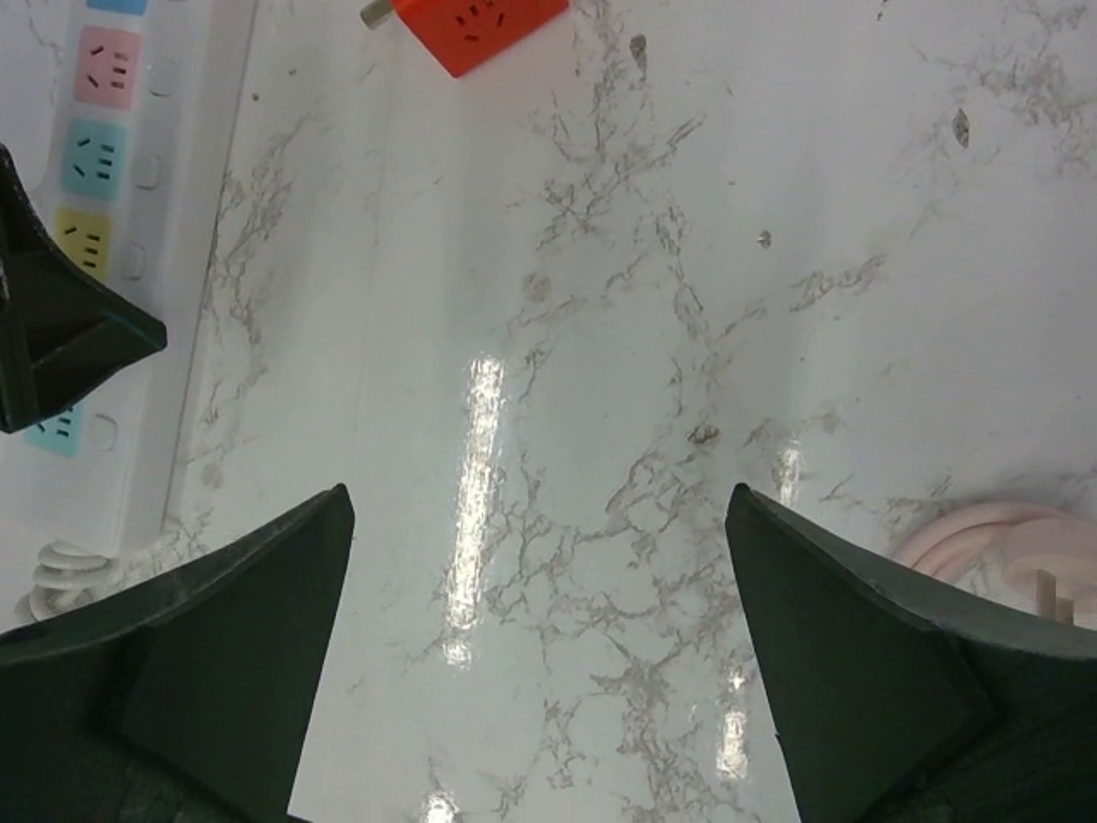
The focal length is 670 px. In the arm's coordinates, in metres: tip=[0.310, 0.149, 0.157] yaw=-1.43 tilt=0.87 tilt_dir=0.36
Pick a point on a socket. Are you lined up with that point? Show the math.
Socket: pixel (93, 162)
Going straight down, the gripper lands at: (624, 454)
Offset right in the image: about -0.243 m
Offset up in the image: about 0.138 m
Image right, in the arm's axes = (cos(yaw), sin(yaw)) = (cos(-1.43), sin(-1.43)) = (0.140, -0.990)
Image up, in the arm's axes = (-sin(yaw), cos(yaw)) = (0.990, 0.140)
Move = offset right * image right + offset up * image up = -0.243 * (0.140, -0.990) + 0.138 * (0.990, 0.140) = (0.103, 0.260) m
Target = tip + move = (0.310, 0.149) + (0.103, 0.260) = (0.413, 0.409) m
Length of the move = sqrt(0.103^2 + 0.260^2) = 0.280 m
Lined up (within 0.02 m)? 0.280 >= 0.02, so no
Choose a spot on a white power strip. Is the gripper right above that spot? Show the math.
White power strip: pixel (155, 67)
Going straight down, the gripper lands at: (624, 454)
Offset right in the image: about -0.208 m
Offset up in the image: about 0.178 m
Image right, in the arm's axes = (cos(yaw), sin(yaw)) = (cos(-1.43), sin(-1.43)) = (0.140, -0.990)
Image up, in the arm's axes = (-sin(yaw), cos(yaw)) = (0.990, 0.140)
Move = offset right * image right + offset up * image up = -0.208 * (0.140, -0.990) + 0.178 * (0.990, 0.140) = (0.147, 0.231) m
Target = tip + move = (0.310, 0.149) + (0.147, 0.231) = (0.457, 0.380) m
Length of the move = sqrt(0.147^2 + 0.231^2) = 0.274 m
Lined up (within 0.02 m)? 0.274 >= 0.02, so no
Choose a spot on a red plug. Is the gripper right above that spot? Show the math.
Red plug: pixel (463, 33)
Going straight down, the gripper lands at: (624, 454)
Offset right in the image: about -0.058 m
Offset up in the image: about 0.172 m
Image right, in the arm's axes = (cos(yaw), sin(yaw)) = (cos(-1.43), sin(-1.43)) = (0.140, -0.990)
Image up, in the arm's axes = (-sin(yaw), cos(yaw)) = (0.990, 0.140)
Move = offset right * image right + offset up * image up = -0.058 * (0.140, -0.990) + 0.172 * (0.990, 0.140) = (0.162, 0.082) m
Target = tip + move = (0.310, 0.149) + (0.162, 0.082) = (0.472, 0.231) m
Length of the move = sqrt(0.162^2 + 0.082^2) = 0.182 m
Lined up (within 0.02 m)? 0.182 >= 0.02, so no
